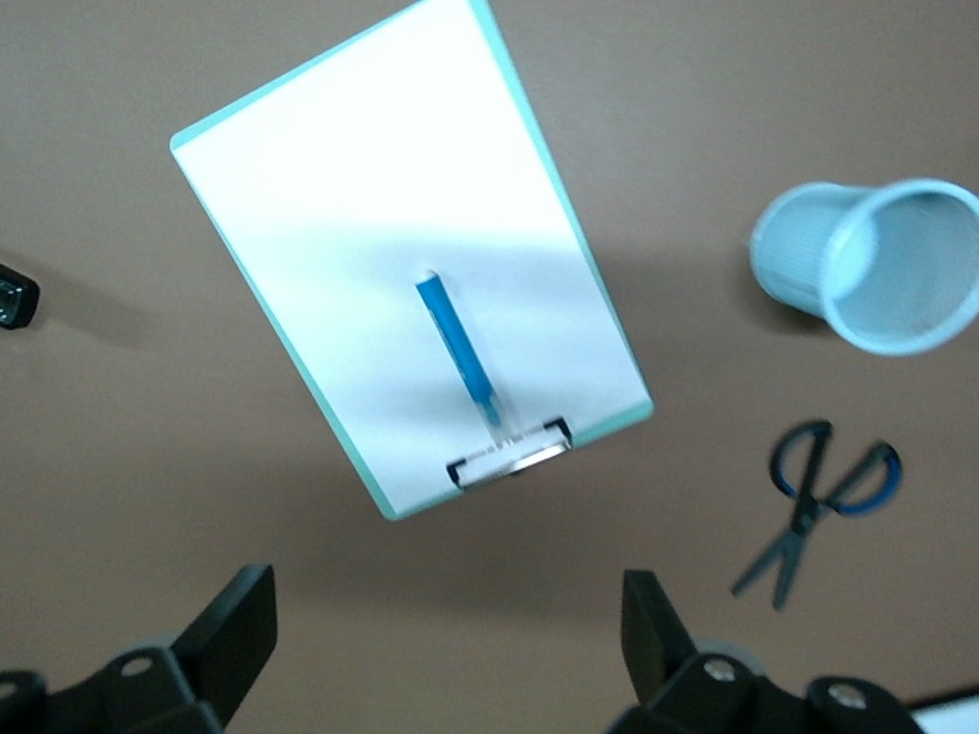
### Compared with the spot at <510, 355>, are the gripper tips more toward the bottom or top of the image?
bottom

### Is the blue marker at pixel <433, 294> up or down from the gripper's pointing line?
up

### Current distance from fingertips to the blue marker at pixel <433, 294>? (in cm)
25.9

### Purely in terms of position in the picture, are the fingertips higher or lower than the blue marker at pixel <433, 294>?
lower

